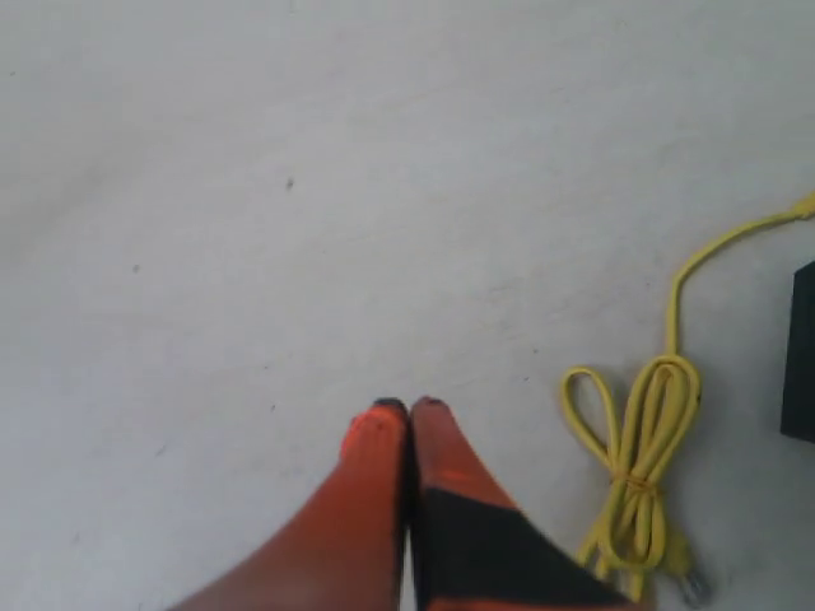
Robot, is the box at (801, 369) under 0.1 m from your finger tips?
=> No.
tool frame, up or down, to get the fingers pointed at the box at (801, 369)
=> down
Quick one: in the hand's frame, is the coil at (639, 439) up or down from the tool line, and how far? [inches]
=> down by 3.5
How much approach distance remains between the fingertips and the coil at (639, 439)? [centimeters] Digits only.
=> 12.9
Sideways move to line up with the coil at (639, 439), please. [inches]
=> right by 3.9
